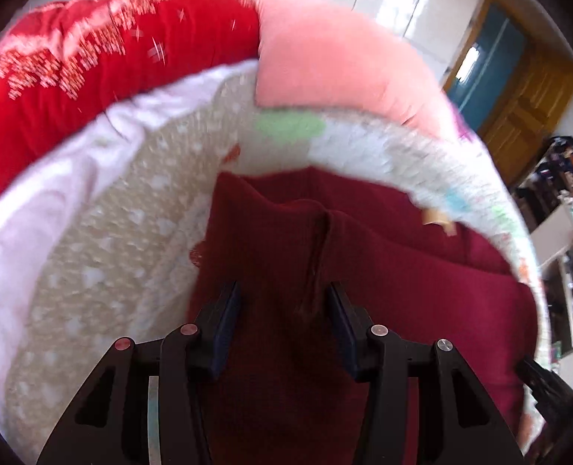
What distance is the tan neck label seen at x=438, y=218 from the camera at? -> 217 millimeters
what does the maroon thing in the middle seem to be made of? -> soft fabric
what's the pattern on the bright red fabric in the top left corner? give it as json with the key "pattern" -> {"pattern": "small light-colored print"}
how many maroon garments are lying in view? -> one
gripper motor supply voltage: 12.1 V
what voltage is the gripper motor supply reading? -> 12.1 V
